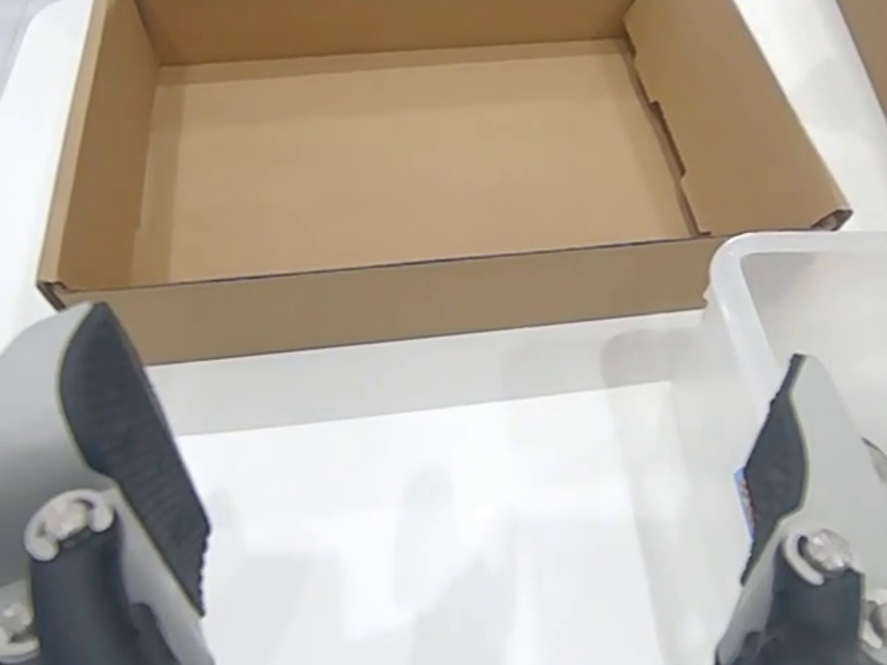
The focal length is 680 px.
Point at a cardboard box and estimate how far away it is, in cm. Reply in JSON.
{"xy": [407, 61], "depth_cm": 41.2}
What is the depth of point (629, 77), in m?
0.410
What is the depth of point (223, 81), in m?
0.394
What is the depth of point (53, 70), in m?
0.399
